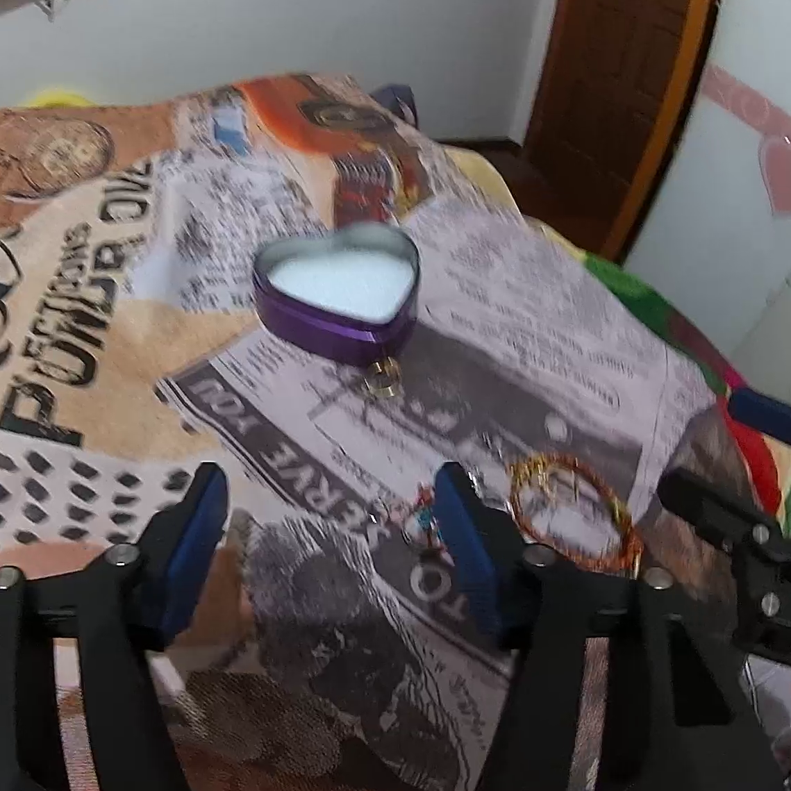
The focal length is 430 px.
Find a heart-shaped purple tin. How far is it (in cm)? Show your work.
Pixel: (339, 293)
Opposite edges: (254, 294), (417, 294)
Size in pixels = 417 - 254 = 163 px
Real size ≈ 9.0 cm
Depth = focal length × real size / size in pixels = 430 × 9.0 / 163 = 23.7 cm
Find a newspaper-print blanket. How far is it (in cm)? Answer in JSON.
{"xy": [73, 350], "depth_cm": 18.4}
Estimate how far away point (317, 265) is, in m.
0.26
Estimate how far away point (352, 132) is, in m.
0.56
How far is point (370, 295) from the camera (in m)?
0.23
